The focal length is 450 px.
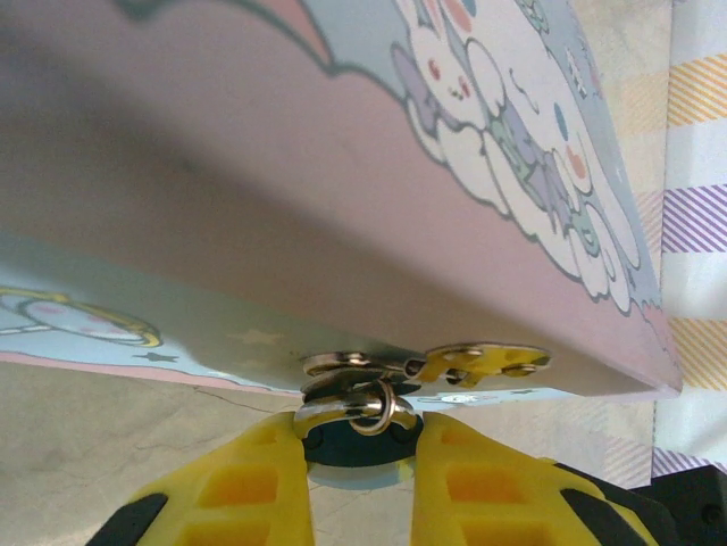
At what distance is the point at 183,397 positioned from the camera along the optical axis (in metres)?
0.132

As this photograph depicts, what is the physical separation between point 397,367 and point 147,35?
0.058m

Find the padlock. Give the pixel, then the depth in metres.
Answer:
(341,441), 0.086 metres

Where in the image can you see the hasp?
[477,362]

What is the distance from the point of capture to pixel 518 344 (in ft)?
0.210

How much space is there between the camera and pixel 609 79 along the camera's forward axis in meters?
0.401

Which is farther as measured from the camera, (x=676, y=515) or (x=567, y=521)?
(x=676, y=515)

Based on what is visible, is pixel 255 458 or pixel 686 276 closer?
pixel 255 458

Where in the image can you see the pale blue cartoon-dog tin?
[341, 171]

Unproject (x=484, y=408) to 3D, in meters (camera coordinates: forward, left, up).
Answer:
(0.254, -0.073, -0.077)

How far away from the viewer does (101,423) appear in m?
0.117

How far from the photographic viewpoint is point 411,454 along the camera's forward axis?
0.086 meters

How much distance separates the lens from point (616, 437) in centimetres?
43.3

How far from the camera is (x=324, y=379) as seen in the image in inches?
3.05

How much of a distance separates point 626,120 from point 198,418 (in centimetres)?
48.2

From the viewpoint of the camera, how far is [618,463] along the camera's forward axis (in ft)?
1.446

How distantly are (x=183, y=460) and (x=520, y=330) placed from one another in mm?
114

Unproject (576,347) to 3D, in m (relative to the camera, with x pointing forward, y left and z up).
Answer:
(0.068, -0.034, -0.011)

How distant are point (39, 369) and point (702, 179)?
0.738 m

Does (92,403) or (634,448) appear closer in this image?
(92,403)
